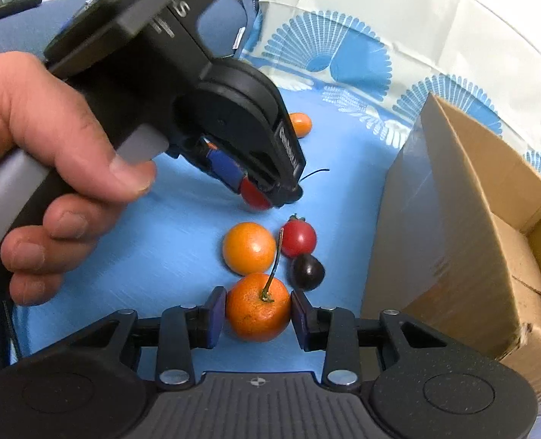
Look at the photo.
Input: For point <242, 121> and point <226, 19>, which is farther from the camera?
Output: Point <226, 19>
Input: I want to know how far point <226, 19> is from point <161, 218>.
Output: ~432 millimetres
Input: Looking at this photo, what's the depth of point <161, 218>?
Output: ~232 millimetres
